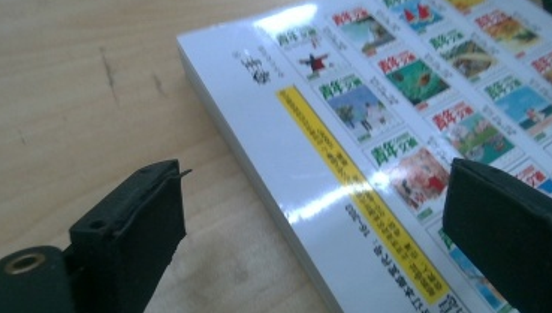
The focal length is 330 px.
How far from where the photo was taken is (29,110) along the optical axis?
0.15 meters

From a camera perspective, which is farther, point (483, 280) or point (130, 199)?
point (483, 280)

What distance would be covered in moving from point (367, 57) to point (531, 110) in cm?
7.5

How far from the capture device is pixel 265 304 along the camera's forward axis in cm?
11.5

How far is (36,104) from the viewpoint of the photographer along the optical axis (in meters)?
0.16

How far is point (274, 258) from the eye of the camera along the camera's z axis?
4.85 inches

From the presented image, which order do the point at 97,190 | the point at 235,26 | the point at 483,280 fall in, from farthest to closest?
1. the point at 235,26
2. the point at 97,190
3. the point at 483,280

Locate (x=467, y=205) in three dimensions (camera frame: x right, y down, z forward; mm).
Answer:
(50, 13, 83)

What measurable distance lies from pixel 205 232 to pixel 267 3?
0.472ft

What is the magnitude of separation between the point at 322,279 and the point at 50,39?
188mm

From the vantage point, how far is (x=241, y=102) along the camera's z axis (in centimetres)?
13.4

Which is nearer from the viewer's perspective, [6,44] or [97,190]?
[97,190]

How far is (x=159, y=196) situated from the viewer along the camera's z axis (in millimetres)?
80

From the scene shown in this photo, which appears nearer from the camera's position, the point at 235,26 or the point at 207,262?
the point at 207,262

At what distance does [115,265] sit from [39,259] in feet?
0.04

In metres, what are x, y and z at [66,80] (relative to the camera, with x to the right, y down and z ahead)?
(-0.106, -0.039, 0.164)

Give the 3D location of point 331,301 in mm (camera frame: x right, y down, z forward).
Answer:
(18, 47, 105)

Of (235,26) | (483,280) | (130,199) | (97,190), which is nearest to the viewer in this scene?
(130,199)

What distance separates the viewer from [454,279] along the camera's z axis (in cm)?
10.3

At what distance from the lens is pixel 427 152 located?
127 mm

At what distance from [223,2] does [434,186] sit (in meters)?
0.16

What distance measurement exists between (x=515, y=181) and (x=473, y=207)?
11 millimetres

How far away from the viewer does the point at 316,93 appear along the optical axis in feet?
0.46
